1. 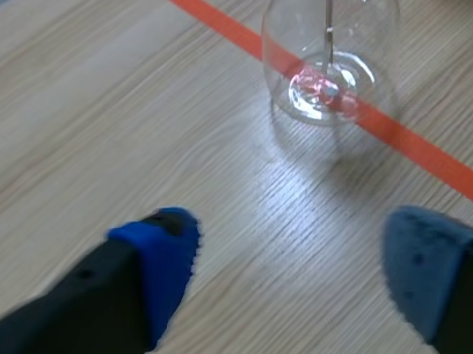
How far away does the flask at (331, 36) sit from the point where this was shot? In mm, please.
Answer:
273 millimeters
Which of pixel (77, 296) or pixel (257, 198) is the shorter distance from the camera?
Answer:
pixel (77, 296)
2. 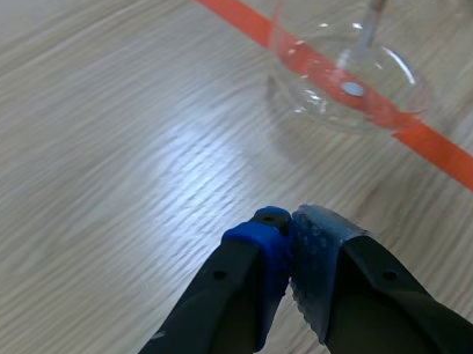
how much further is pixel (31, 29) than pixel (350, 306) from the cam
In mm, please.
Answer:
157 millimeters
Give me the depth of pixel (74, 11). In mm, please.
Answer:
258 millimeters
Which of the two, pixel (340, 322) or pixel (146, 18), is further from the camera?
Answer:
pixel (146, 18)
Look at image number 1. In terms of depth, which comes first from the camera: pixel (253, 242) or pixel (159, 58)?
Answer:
pixel (253, 242)
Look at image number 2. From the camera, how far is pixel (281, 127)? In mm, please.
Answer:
223 millimeters
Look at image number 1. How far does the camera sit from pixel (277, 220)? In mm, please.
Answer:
298 millimeters
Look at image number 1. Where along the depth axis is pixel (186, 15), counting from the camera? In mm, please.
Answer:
407 millimeters
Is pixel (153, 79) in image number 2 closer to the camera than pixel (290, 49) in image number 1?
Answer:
yep
